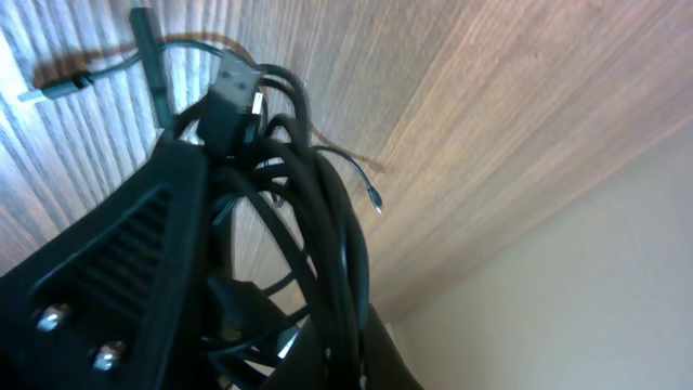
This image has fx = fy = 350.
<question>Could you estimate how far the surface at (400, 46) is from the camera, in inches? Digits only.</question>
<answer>8.2</answer>
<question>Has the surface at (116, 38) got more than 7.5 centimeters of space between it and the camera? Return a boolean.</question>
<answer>true</answer>
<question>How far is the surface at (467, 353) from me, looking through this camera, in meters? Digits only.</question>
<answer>0.797</answer>
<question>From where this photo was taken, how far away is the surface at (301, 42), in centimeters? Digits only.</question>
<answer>19.0</answer>
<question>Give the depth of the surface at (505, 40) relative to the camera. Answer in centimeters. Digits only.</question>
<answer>22.6</answer>
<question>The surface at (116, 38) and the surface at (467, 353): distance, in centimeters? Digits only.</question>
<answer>85.9</answer>
